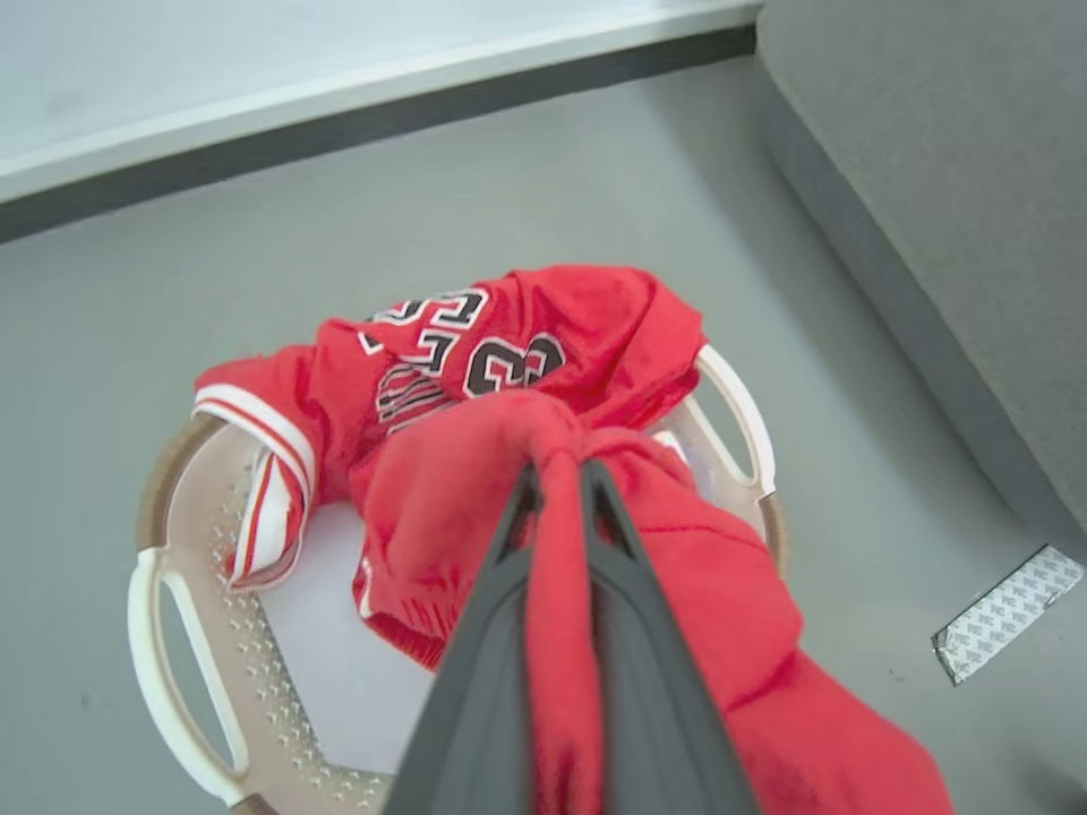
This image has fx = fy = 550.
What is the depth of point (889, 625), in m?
0.44
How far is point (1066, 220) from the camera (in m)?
0.32
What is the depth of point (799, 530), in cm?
45.8
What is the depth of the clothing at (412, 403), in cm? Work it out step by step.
Physical span ≈ 24.5 cm
Edges: (253, 471), (674, 294)
Apparent span = √((674 − 253)² + (471 − 294)²) = 457 px
Distance = focal length × physical span / apparent span = 550 × 24.5 / 457 = 29.5 cm
